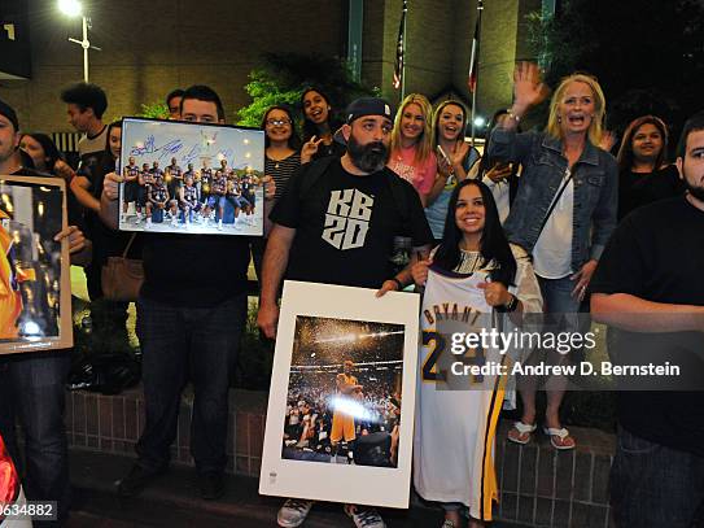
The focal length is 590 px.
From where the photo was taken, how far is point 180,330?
129 inches

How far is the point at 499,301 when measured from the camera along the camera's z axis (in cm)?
284

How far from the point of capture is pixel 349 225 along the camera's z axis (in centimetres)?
299

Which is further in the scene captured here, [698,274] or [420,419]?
[420,419]

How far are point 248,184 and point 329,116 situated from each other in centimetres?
191

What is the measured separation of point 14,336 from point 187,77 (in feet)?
78.8

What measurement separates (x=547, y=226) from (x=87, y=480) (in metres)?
3.19

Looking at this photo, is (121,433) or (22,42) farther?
(22,42)

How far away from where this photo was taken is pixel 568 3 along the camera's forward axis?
43.4 feet

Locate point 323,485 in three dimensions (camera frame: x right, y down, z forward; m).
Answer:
(-0.13, 1.01, 2.68)

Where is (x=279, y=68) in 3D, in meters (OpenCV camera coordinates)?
(-2.42, -6.54, 19.59)

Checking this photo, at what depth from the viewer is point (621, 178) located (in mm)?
4066

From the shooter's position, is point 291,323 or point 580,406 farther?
point 580,406

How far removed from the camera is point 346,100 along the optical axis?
62.6 feet

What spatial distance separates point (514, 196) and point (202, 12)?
23745mm

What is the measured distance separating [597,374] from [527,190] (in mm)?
1507

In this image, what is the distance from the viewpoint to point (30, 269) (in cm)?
265

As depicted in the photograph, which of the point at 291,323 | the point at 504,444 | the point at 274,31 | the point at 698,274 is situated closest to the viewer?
the point at 698,274

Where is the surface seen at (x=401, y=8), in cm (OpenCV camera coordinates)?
(198, -1026, 2346)

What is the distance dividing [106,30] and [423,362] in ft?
89.3

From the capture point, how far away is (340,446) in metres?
2.71

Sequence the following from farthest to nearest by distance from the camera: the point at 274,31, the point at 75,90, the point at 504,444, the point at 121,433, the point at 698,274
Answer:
the point at 274,31, the point at 75,90, the point at 121,433, the point at 504,444, the point at 698,274

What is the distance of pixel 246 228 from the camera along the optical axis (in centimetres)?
305
